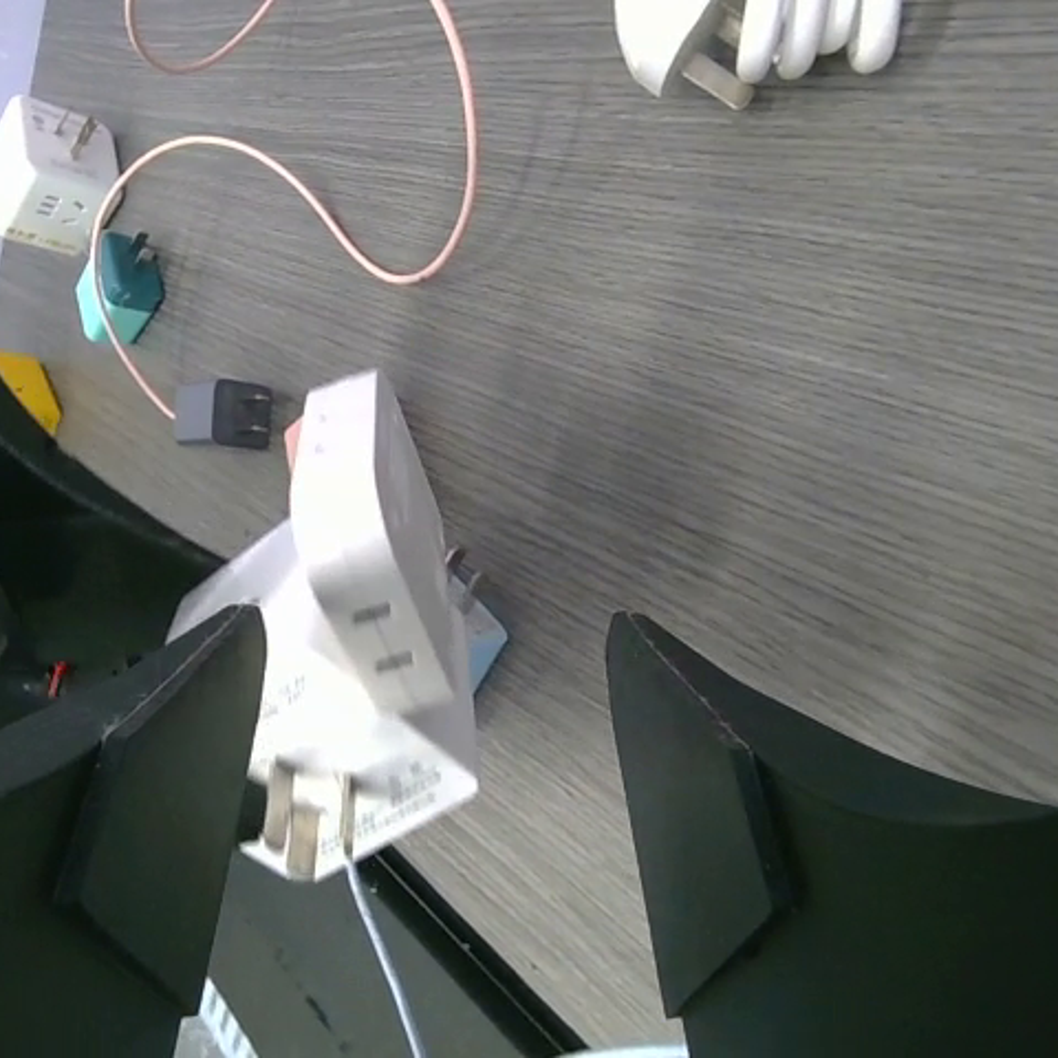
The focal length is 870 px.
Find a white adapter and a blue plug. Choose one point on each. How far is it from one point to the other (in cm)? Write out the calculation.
White adapter: at (51, 170), depth ≈ 46.4 cm
Blue plug: at (133, 287), depth ≈ 43.9 cm
Difference across the image ≈ 9.0 cm
Depth difference = 46.4 - 43.9 = 2.5 cm
Straight-line distance = √(difference across the image² + depth difference²) = √(9.0² + 2.5²) = 9.3 cm
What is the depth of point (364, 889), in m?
0.315
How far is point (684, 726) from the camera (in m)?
0.100
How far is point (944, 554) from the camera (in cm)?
18.6
